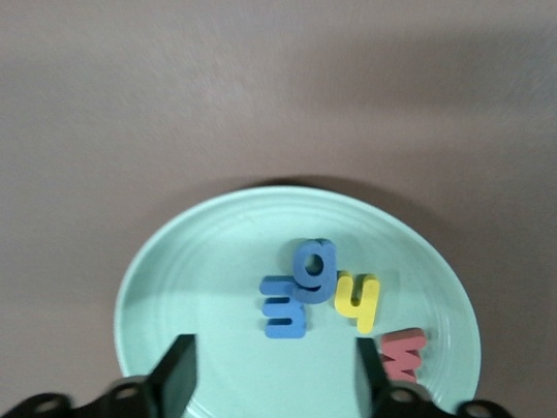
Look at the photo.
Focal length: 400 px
Operator: What distance separates the lowercase near <323, 294> from the green plate near <174, 273>, in cm?
Robot: 8.6 cm
Operator: What depth would a depth sensor at the camera report for the green plate near <174, 273>, in cm?
Robot: 23.0 cm
Operator: Work out how far the lowercase near <323, 294> is from the camera's viewpoint. Measure in cm.
Robot: 21.4 cm
Operator: Say whether the surface at <415, 236> is located less than 40 cm from the camera that shot this. (Y/N)
Robot: Y
Operator: Is the separation between the surface at <173, 356> and the camera under 8.8 cm? (Y/N)
Robot: N
